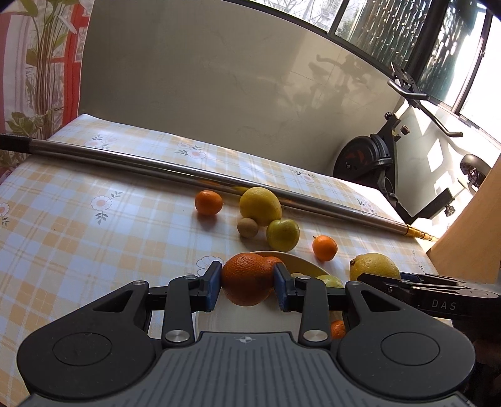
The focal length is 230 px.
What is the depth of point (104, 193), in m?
0.29
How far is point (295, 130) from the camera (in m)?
1.50
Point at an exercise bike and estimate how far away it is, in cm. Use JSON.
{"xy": [375, 159], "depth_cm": 116.8}
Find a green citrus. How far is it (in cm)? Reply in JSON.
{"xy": [282, 235], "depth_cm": 30.5}
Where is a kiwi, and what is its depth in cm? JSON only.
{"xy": [247, 226], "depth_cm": 31.6}
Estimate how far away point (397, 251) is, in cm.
44.3
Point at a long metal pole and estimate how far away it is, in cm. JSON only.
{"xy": [187, 170], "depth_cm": 35.9}
